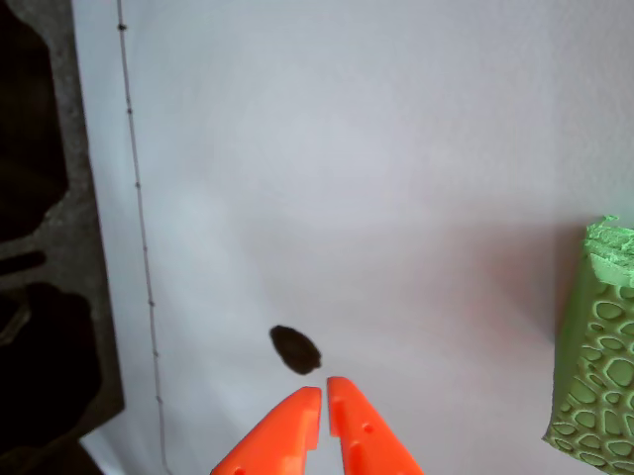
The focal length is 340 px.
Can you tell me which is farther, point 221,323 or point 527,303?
point 221,323

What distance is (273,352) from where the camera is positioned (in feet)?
0.555

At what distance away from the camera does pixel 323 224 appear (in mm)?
132

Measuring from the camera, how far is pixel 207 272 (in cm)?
18.3

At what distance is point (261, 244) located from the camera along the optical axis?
0.508 ft

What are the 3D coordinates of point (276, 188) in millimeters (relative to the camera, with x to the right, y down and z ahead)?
(-16, -22, 141)

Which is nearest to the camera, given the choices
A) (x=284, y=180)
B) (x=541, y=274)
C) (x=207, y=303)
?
(x=541, y=274)

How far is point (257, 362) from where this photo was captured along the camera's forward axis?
179mm

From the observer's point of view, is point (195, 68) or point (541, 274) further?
point (195, 68)

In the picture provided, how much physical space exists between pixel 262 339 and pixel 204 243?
5.7 cm

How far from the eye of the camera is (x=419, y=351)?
12.3 cm

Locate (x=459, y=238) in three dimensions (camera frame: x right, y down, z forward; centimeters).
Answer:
(4.4, -0.1, 10.5)

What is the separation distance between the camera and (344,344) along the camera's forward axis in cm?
14.2

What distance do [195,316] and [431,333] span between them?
137mm

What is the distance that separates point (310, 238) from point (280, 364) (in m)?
0.070

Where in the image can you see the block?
(594, 347)

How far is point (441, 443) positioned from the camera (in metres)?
0.129
